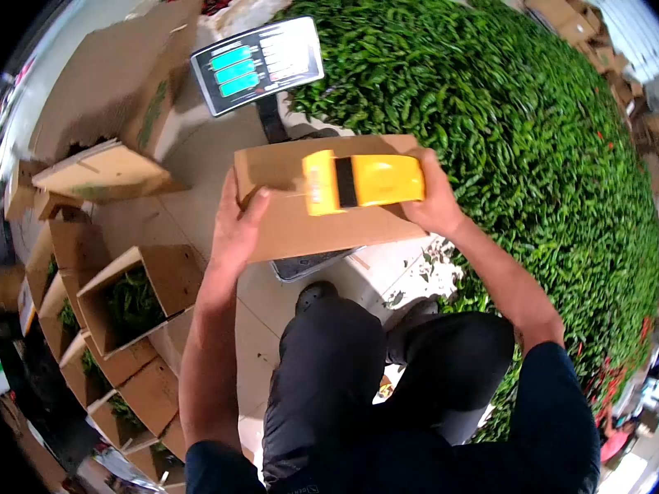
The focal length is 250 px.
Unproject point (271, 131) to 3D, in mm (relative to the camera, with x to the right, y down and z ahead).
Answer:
(-162, -316, 631)

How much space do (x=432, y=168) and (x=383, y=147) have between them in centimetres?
10.1

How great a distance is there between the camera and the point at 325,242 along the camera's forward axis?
0.377 metres

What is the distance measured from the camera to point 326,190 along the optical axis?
0.241m

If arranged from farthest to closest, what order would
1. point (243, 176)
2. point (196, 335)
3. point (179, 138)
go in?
1. point (179, 138)
2. point (243, 176)
3. point (196, 335)

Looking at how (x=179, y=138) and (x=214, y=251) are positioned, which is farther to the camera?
(x=179, y=138)

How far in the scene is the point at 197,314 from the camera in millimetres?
287

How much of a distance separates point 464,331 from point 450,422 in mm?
165

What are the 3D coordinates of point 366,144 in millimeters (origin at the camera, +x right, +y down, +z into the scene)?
(55, -158, 362)

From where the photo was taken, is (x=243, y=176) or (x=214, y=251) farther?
(x=243, y=176)

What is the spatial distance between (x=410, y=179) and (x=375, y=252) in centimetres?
45.6

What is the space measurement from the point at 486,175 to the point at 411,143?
1.499ft

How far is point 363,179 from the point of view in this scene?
259 mm

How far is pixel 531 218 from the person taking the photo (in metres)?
0.631

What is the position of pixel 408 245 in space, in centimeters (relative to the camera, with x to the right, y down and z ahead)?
(23.9, -0.6, 74.1)

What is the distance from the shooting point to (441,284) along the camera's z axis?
0.748 meters

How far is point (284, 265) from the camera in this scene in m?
0.620

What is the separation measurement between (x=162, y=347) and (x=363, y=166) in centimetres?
80.6

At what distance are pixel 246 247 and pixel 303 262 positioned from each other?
30.8 cm

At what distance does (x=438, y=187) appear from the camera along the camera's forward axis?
0.298 metres

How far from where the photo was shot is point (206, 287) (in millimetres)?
291

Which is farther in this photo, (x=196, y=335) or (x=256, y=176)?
(x=256, y=176)

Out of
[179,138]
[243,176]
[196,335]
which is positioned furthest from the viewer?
[179,138]
